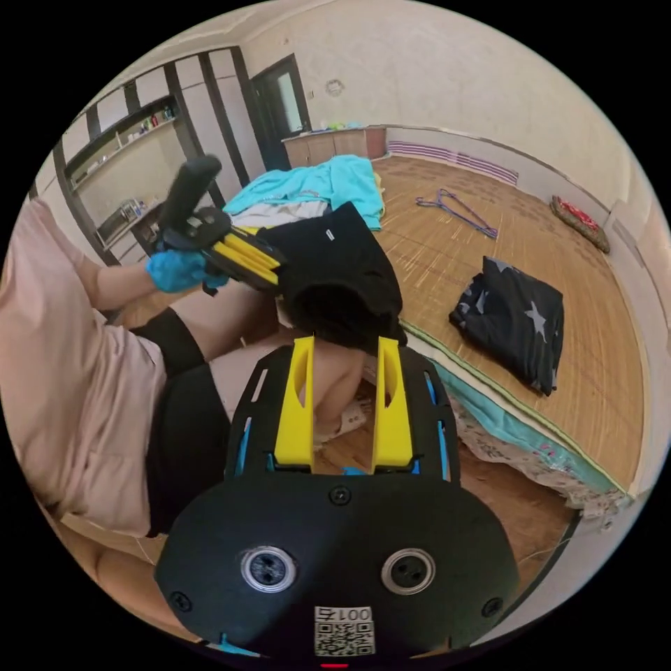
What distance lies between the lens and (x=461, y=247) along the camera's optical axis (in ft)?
1.644

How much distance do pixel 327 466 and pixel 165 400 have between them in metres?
0.724

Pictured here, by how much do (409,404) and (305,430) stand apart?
43mm

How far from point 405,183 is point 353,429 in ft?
4.439

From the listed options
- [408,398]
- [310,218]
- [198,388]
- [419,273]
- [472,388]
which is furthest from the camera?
[310,218]

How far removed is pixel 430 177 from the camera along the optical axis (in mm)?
997

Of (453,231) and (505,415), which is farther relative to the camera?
(453,231)

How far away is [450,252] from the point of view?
48.6cm

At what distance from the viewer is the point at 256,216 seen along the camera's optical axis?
2.059ft

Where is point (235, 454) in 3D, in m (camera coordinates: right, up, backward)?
(-0.037, -0.041, -0.058)

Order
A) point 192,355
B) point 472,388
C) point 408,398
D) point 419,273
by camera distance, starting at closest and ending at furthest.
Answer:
point 408,398
point 472,388
point 192,355
point 419,273

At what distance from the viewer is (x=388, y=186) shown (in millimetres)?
867

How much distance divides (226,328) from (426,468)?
1.637 feet

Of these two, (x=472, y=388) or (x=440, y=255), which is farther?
(x=440, y=255)

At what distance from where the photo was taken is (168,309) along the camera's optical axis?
0.377m

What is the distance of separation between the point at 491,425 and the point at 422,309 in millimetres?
275

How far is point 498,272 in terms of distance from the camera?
34.6 centimetres

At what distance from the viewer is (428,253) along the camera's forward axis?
48.8 cm

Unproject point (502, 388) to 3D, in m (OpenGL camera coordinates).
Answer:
(0.302, -0.087, -0.278)

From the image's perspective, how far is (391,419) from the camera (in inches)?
2.78

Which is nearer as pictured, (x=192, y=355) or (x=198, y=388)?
(x=198, y=388)

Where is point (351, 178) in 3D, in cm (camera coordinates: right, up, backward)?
(5.6, 63.5, -61.5)

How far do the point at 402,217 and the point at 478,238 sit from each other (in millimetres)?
291
